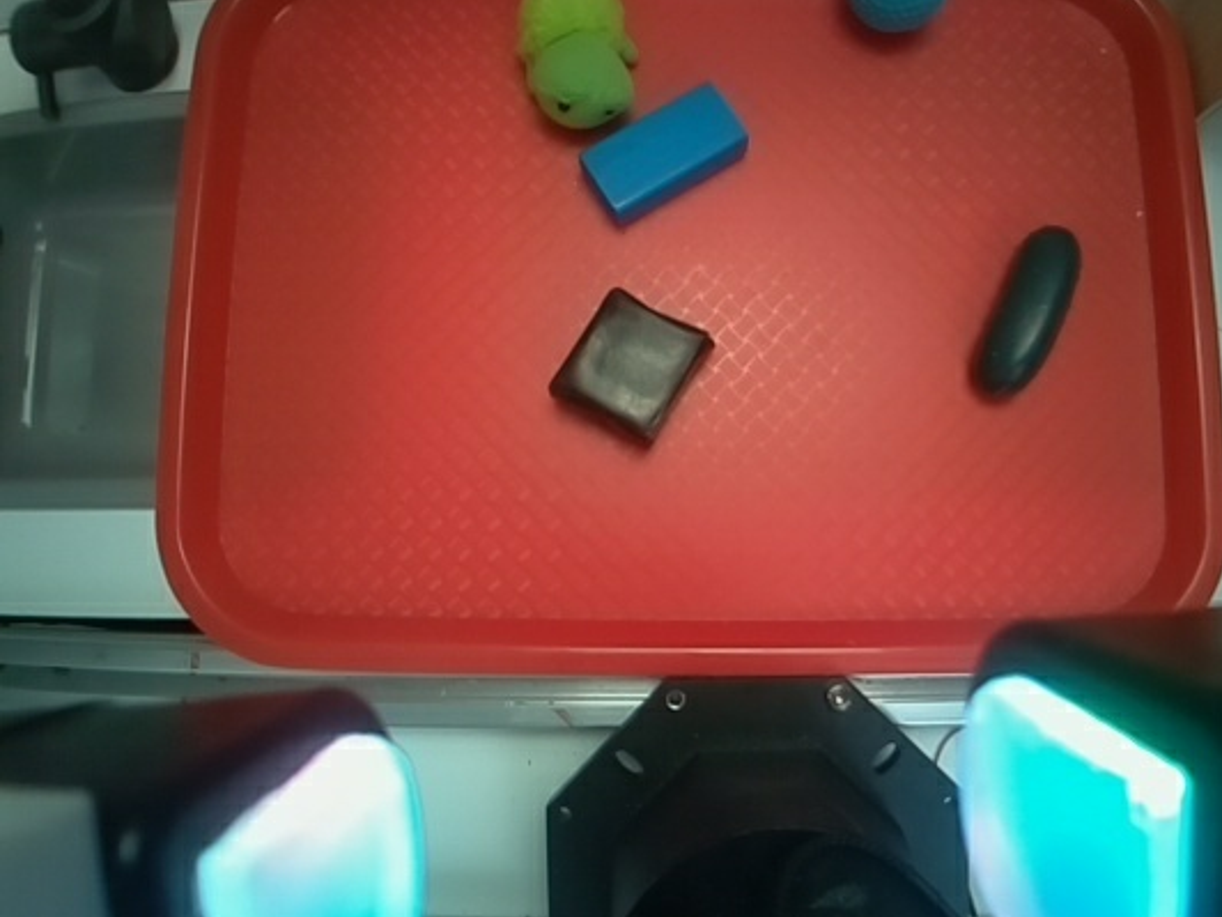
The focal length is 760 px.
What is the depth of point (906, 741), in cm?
27.1
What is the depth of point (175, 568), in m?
0.272
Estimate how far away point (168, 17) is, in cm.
29.7
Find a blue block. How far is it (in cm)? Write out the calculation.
Pixel: (662, 152)
Edges: (597, 192), (734, 112)
Apparent size = √((734 - 597)² + (192 - 112)²) = 159 px
Real size ≈ 6.2 cm
Distance from the camera = focal length · real size / apparent size = 760 · 6.2 / 159 = 29.6 cm
